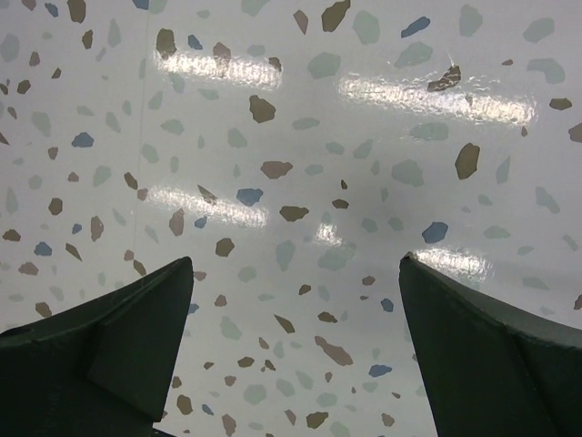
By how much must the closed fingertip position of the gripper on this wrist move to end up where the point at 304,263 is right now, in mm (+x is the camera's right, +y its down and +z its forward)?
(5, 9, 93)

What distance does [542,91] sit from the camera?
0.621 ft

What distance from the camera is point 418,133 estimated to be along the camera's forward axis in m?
0.208

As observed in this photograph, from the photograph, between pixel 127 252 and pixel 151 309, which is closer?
pixel 151 309

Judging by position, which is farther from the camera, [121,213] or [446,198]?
[121,213]

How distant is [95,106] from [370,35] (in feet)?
0.637

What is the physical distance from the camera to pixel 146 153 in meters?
0.251

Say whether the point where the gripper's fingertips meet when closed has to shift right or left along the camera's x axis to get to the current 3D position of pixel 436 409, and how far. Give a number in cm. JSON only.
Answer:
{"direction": "right", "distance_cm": 4.4}

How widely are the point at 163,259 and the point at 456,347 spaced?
223 millimetres

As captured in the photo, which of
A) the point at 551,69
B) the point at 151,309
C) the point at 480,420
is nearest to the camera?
the point at 480,420

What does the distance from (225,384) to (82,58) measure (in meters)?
0.261

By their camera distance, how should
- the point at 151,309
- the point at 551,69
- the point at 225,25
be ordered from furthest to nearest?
1. the point at 225,25
2. the point at 551,69
3. the point at 151,309

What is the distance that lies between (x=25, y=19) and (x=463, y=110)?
301mm

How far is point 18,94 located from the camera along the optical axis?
26.5 centimetres

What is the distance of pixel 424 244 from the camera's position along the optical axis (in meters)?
0.221

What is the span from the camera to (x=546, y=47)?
0.606 ft

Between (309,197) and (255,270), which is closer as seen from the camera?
(309,197)

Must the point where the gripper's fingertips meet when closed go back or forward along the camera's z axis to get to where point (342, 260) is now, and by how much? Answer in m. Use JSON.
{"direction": "forward", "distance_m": 0.086}

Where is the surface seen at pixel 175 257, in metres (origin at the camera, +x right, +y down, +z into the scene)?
(-0.091, 0.024, 0.264)

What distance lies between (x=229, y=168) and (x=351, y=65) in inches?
3.94

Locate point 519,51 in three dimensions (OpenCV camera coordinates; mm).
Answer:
(118, -92, 188)

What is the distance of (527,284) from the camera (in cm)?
21.2

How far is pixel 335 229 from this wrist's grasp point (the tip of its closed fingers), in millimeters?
87

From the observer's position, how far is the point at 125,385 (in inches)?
3.62

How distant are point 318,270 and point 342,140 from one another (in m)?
0.086

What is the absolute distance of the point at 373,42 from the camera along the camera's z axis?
203 mm

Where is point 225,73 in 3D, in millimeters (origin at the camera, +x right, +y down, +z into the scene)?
(-47, -96, 226)
